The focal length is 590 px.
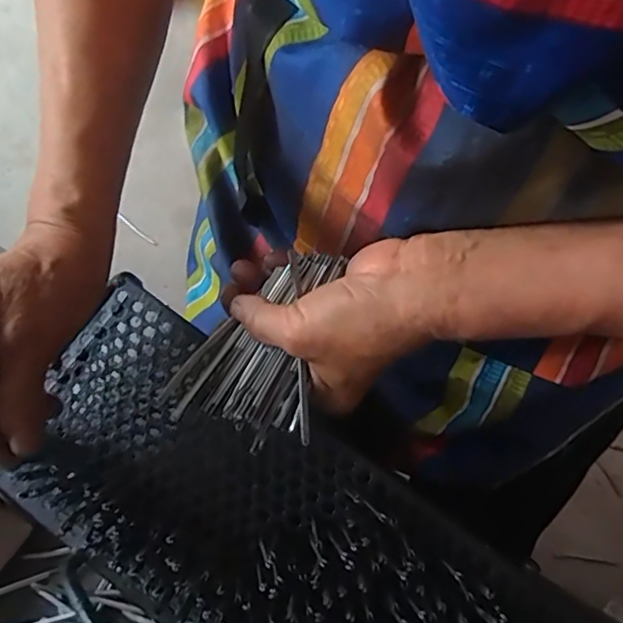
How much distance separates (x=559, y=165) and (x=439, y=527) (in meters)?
0.209

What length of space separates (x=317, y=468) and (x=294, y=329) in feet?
0.354

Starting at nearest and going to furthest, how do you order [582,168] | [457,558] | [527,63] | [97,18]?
[527,63] → [582,168] → [97,18] → [457,558]

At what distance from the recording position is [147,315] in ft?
1.229

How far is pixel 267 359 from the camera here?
314 mm

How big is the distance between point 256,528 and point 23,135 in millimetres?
950

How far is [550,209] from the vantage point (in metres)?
0.273

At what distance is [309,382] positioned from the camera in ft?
1.013

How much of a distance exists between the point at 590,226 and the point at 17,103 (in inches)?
41.79

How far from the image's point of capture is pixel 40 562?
1.365ft

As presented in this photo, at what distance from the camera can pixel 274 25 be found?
31.9 cm

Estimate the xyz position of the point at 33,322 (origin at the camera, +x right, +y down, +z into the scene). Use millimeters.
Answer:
(-127, 5, 264)

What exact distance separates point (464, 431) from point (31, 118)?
3.133ft

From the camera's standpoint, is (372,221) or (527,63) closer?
(527,63)

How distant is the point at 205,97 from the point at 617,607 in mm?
898

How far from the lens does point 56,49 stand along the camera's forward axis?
0.977 feet

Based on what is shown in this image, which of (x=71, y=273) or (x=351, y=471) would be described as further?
(x=351, y=471)

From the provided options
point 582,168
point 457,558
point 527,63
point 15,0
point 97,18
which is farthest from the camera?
point 15,0

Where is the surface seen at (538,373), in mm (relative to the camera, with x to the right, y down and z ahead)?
(157, 43, 409)

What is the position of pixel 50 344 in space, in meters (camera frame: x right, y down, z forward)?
(-0.122, 0.015, 0.272)

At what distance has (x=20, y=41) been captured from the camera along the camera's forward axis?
105.5 cm

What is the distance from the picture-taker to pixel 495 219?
0.941ft
